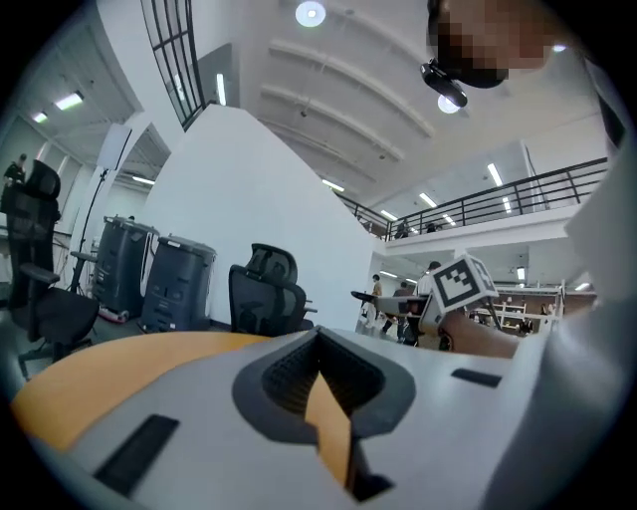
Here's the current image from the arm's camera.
how far is it pixel (328, 154) to pixel (418, 170)
Answer in m. Roughly is fine.
About 3.6 m.

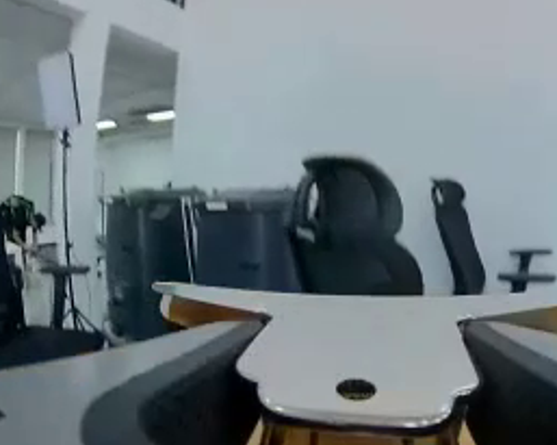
how far is it pixel (282, 109) to pixel (506, 72)
Answer in m. Roughly is fine.
About 1.6 m.

